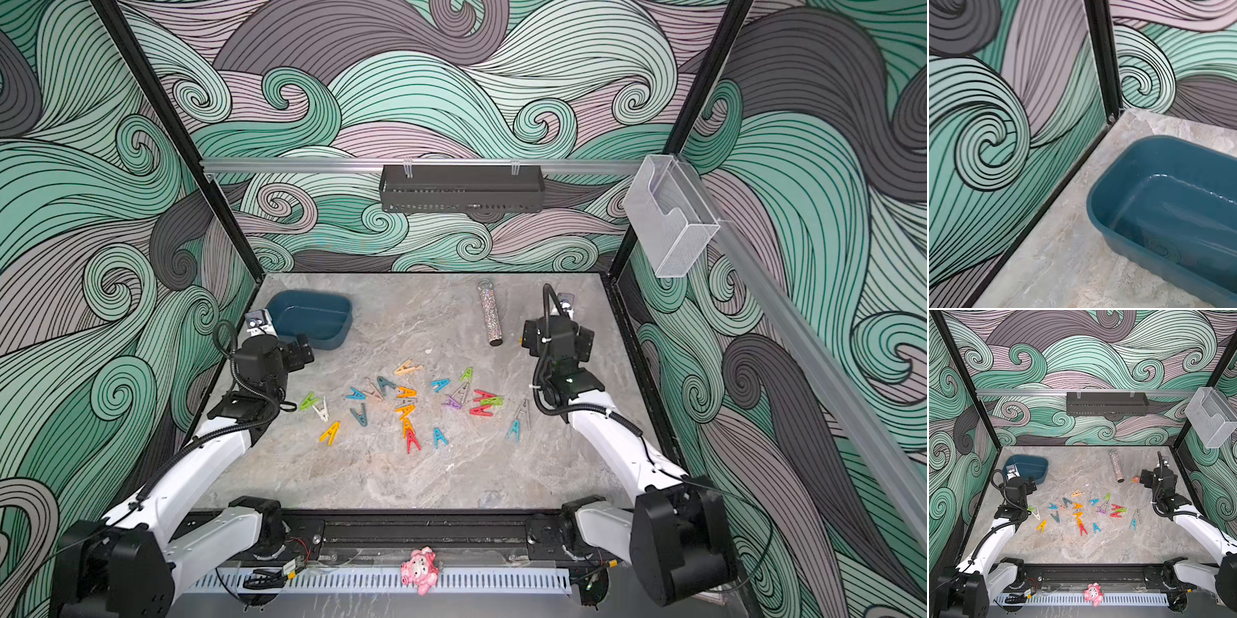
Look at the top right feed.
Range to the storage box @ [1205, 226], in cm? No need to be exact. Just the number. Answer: 32
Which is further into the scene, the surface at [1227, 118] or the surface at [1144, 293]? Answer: surface at [1227, 118]
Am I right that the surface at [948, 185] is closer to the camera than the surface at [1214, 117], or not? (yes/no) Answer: Yes.
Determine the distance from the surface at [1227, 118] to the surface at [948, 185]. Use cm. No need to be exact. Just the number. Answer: 43
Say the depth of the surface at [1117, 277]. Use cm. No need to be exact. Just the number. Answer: 31
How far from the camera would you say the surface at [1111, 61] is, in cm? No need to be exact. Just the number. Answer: 52
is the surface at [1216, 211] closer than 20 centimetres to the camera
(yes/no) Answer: No.
